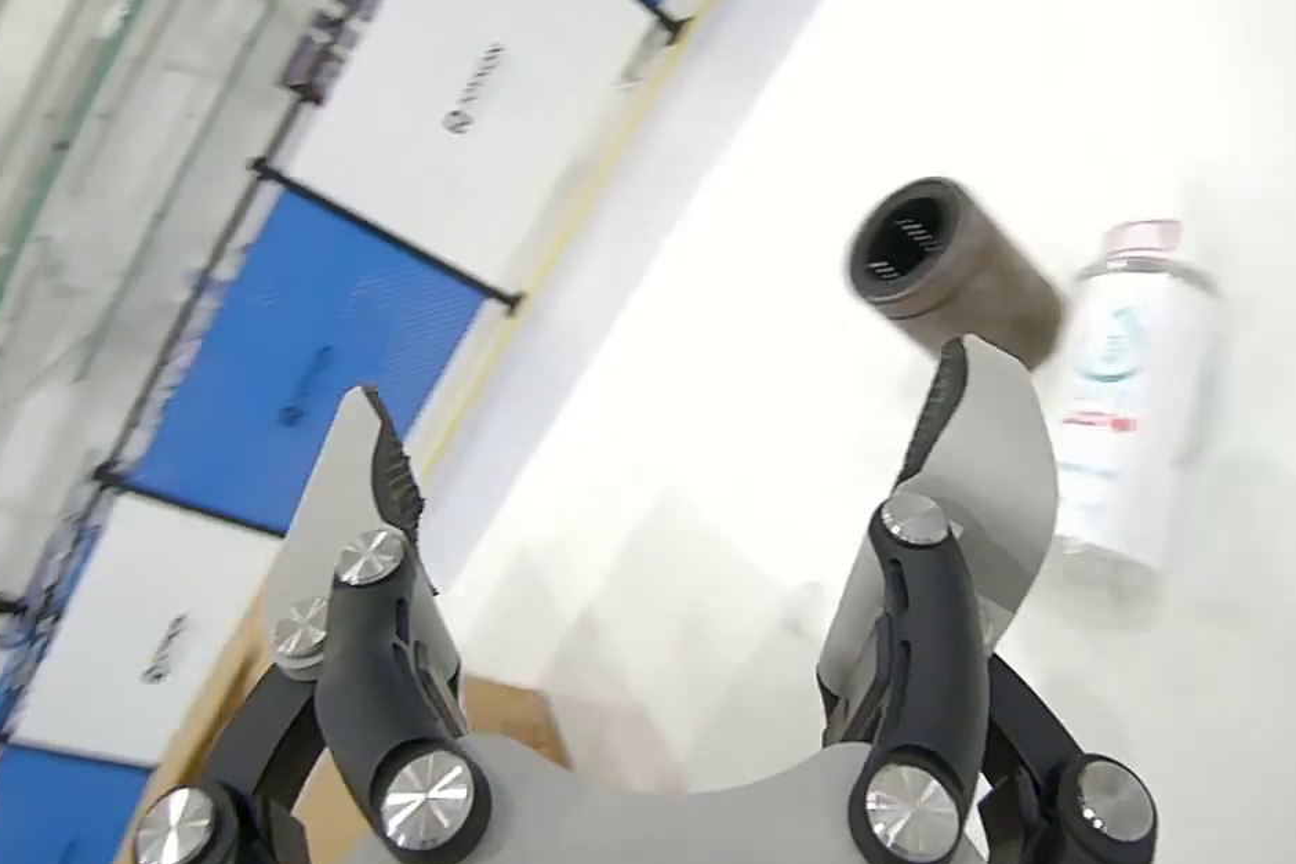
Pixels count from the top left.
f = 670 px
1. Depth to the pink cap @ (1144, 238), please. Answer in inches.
7.8
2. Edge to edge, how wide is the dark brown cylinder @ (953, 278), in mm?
48
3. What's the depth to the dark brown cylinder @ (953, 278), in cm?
21.8
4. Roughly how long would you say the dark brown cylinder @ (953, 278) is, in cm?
8.6
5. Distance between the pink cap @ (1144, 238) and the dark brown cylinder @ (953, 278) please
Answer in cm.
5.9
